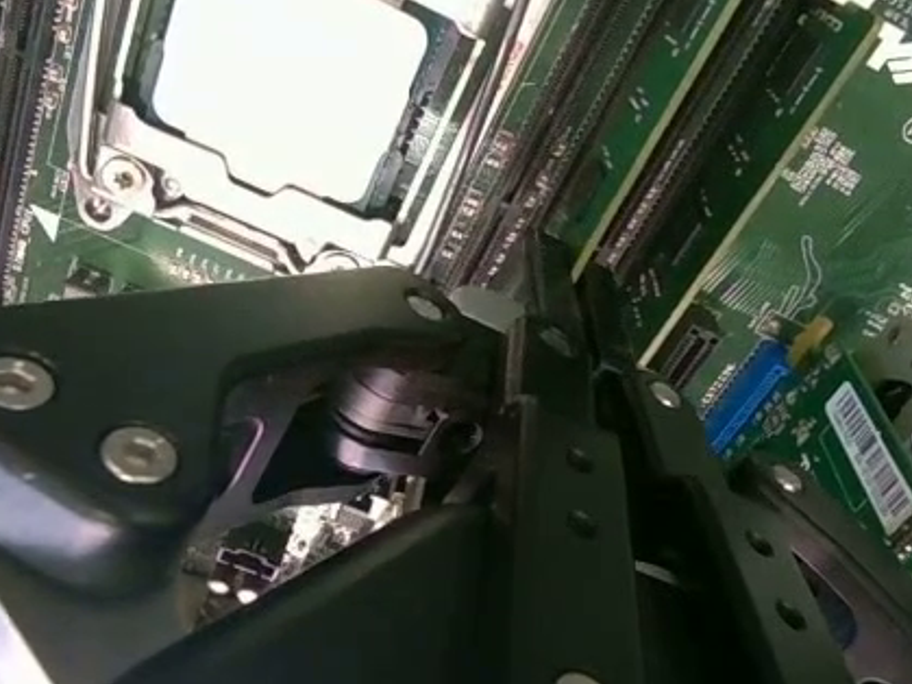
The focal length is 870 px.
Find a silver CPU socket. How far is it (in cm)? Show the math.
Location: (318, 7)
Endpoints: (94, 8), (515, 79)
Size in the image = sqrt((515 - 94)^2 + (79 - 8)^2) = 427 px
Actual size ≈ 7.8 cm
Distance = focal length * actual size / size in the image = 870 * 7.8 / 427 = 15.9 cm
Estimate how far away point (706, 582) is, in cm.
9.1
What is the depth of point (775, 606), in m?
0.086
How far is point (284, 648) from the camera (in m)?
0.067
